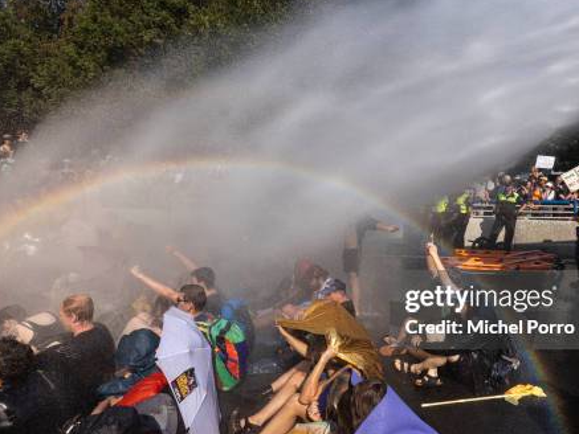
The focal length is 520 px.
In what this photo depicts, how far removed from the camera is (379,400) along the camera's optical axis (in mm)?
2572

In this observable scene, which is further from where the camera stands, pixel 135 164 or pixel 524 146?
pixel 135 164

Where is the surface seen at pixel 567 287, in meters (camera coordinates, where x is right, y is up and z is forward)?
(4.34, -1.11, 7.81)

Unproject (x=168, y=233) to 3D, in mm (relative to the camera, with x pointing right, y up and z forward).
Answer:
(-2515, -350, 10945)

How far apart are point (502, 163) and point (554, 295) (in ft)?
14.1

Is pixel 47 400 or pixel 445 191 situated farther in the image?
pixel 445 191

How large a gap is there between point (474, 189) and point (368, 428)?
572 inches

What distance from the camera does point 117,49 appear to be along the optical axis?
76.0 ft

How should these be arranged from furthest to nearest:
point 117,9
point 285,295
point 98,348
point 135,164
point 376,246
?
point 117,9
point 135,164
point 376,246
point 285,295
point 98,348

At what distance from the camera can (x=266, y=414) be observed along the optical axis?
408 centimetres

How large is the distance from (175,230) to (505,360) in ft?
25.8

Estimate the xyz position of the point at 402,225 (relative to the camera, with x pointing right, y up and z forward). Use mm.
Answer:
(2550, -197, 11536)

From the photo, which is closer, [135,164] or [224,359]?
[224,359]

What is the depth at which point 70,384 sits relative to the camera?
3522 millimetres

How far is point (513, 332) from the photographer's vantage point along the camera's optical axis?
6206mm

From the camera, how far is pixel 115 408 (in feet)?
9.45

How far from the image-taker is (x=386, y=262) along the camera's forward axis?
33.3 feet

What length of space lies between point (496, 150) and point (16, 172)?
34.7ft

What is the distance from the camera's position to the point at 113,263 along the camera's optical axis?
25.7 ft

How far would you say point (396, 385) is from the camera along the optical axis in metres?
5.55

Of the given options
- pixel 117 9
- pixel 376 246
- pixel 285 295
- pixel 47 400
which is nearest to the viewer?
pixel 47 400

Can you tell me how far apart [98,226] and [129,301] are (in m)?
3.69

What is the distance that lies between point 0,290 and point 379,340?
5447 mm
